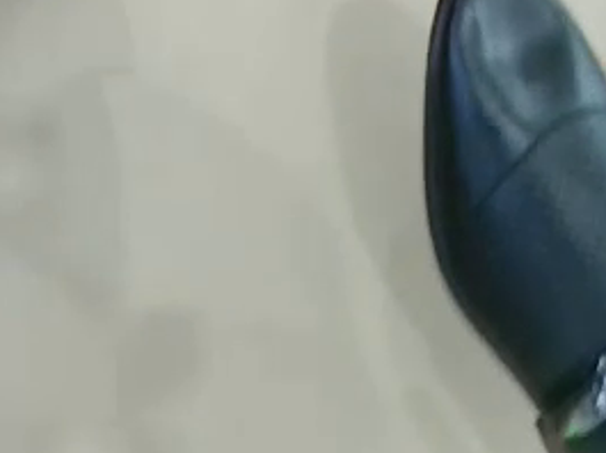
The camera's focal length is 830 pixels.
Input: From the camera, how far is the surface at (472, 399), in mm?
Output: Depth: 435 mm.
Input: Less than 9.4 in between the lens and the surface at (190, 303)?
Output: No
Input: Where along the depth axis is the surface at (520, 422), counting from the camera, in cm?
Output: Somewhere near 44.8 cm.
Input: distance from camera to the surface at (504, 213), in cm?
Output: Approximately 30.3 cm.
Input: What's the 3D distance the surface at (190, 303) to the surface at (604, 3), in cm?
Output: I get 29.9 cm.
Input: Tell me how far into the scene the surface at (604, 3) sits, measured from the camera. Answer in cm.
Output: The camera is 46.3 cm from the surface at (604, 3).
